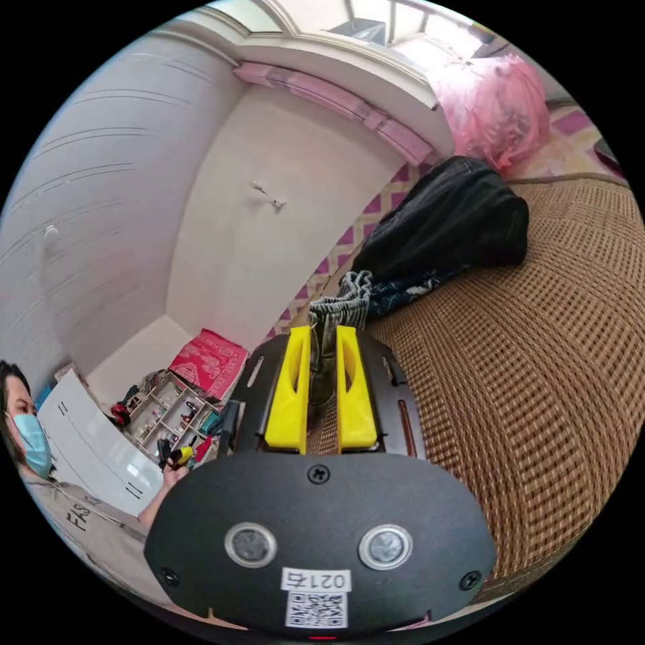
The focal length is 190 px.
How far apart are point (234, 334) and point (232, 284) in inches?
41.69

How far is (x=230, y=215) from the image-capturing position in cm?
217.5

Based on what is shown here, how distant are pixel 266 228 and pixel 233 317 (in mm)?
1705

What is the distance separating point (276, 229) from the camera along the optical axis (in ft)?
7.278

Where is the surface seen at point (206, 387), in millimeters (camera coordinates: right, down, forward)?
(-2100, 1010, 2884)

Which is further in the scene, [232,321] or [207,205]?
[232,321]

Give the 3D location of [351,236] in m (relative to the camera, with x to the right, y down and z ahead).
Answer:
(0.295, -1.094, 2.094)

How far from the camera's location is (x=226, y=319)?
3263 millimetres

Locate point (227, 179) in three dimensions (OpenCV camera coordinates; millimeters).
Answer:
(-1320, -2000, 1884)

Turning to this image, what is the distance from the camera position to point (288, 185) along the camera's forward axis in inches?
74.16

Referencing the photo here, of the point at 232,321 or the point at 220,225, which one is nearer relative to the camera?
the point at 220,225

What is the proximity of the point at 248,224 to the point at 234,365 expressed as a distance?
2465 mm

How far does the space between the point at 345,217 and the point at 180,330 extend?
4.141 metres

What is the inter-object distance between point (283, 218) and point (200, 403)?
11.069 ft

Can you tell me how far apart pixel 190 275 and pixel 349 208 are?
2.891 m

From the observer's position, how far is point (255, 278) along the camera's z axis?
268.5 cm

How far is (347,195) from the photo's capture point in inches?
72.73

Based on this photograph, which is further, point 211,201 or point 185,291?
point 185,291

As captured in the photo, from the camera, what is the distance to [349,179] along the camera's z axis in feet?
5.688

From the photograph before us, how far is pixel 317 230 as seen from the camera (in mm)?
2140

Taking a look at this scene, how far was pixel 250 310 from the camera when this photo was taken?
3.025 meters
